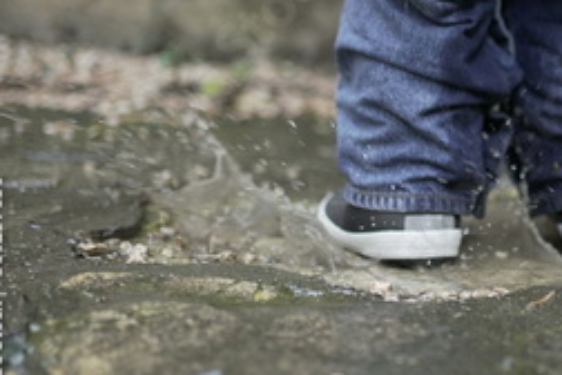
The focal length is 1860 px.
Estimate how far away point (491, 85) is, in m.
1.65
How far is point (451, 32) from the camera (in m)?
1.61
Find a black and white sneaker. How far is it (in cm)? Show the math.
Pixel: (391, 231)
Endpoints: (317, 219), (460, 242)
Size in pixels = √((460 − 317)² + (242 − 219)²) = 145 px
True size ≈ 12.5 cm
Distance = focal length × true size / size in pixels = 1860 × 12.5 / 145 = 160.3 cm
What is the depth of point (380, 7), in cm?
161.4
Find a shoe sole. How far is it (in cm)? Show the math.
Pixel: (395, 242)
Endpoints: (324, 228), (458, 251)
Size in pixels = √((458 − 324)² + (251 − 228)²) = 136 px
True size ≈ 11.7 cm
Distance = focal length × true size / size in pixels = 1860 × 11.7 / 136 = 160.0 cm
